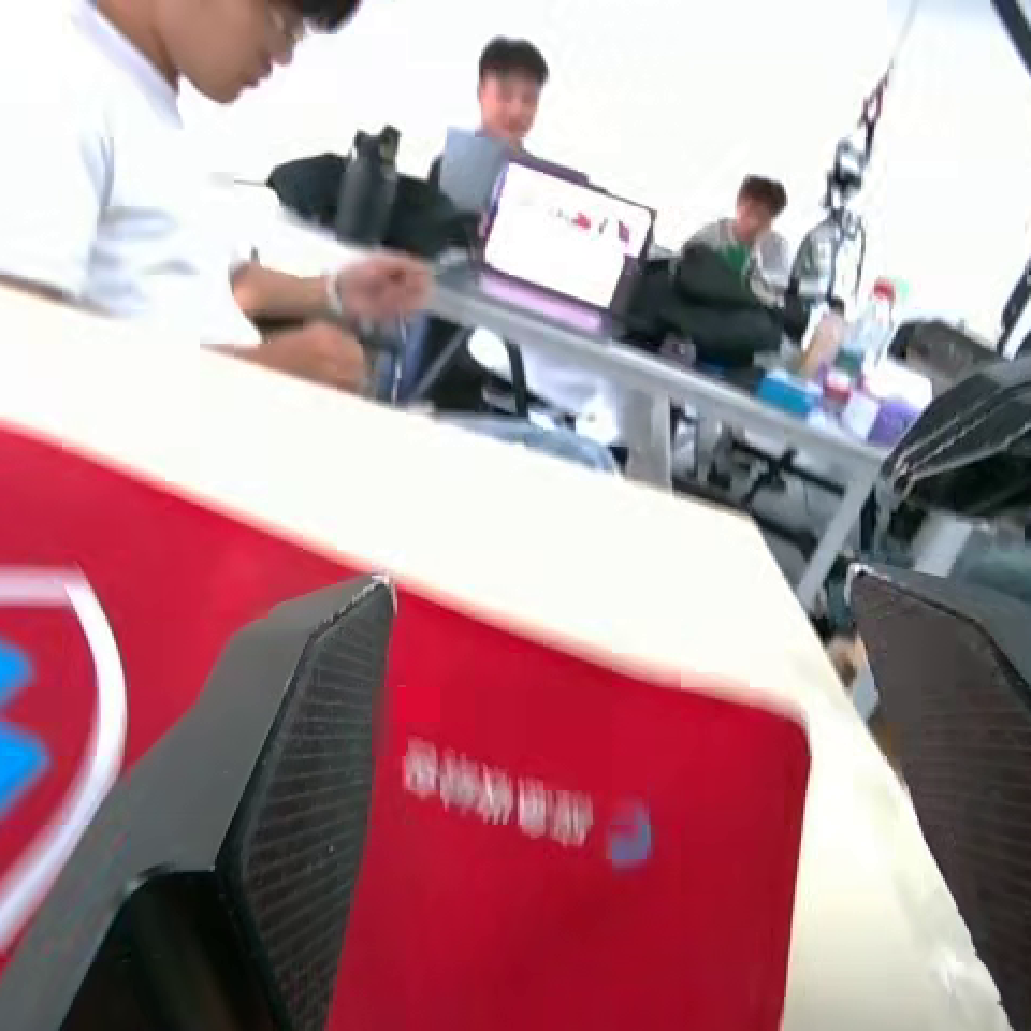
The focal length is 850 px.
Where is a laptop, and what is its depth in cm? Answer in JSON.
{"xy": [565, 245], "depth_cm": 143.3}
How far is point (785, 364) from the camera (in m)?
1.363
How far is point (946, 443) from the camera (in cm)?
17.5
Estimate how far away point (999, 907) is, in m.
0.072
